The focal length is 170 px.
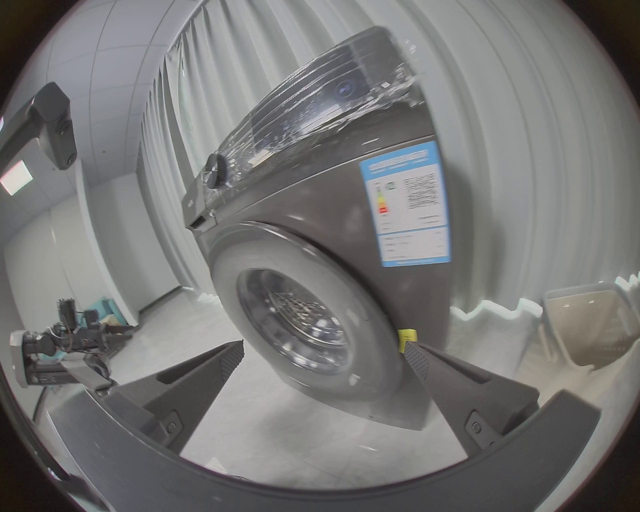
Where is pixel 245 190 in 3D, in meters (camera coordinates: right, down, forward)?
(-0.109, -0.095, 0.232)

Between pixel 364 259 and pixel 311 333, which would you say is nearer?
pixel 364 259

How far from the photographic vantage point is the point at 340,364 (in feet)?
1.166

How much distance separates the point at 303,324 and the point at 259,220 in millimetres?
362

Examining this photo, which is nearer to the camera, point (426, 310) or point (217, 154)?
point (426, 310)

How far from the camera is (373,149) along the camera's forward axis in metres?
0.133

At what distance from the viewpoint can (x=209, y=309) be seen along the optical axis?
1720 millimetres

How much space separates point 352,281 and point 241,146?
23.9 centimetres

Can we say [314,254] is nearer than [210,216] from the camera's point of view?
Yes

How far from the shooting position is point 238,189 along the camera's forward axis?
235 mm

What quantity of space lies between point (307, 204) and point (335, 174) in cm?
4.9

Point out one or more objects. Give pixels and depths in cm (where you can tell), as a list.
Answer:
- basket (590, 323)
- machine (320, 267): 23.0 cm

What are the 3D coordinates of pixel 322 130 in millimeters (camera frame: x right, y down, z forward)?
(2, -116, 138)

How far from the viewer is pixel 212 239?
0.370m

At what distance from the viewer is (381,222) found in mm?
160

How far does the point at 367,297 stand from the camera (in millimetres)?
212

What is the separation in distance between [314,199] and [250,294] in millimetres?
327

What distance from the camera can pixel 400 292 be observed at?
0.599ft
